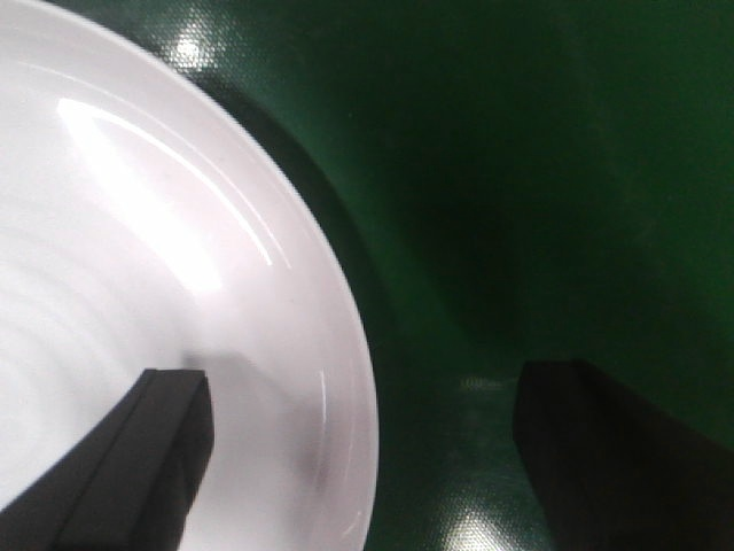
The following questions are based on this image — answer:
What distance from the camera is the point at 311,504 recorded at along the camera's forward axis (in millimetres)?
144

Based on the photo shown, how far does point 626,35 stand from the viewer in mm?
133

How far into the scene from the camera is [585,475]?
3.24 inches

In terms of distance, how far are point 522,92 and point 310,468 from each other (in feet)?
0.347

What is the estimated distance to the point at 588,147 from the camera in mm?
138

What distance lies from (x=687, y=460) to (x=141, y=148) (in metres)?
0.116

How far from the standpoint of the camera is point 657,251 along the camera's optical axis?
14.4 cm

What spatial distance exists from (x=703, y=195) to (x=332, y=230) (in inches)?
3.61

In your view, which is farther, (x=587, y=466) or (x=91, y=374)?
(x=91, y=374)

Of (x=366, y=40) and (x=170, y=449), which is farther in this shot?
(x=366, y=40)

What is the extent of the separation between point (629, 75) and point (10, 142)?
0.140m

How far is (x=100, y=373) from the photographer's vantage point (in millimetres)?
137

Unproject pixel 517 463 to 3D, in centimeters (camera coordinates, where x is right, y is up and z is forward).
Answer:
(4.0, -5.6, 15.3)

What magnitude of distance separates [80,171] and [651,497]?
124 mm

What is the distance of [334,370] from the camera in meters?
0.137

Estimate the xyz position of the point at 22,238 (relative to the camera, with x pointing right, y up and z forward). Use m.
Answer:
(-0.078, 0.004, 0.130)

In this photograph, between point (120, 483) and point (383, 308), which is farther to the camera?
point (383, 308)

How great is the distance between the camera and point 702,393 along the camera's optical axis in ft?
0.494

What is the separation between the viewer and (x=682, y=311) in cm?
14.7

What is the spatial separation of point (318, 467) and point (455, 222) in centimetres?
7.0

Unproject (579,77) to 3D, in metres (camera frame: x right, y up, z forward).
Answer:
(0.050, 0.042, 0.134)
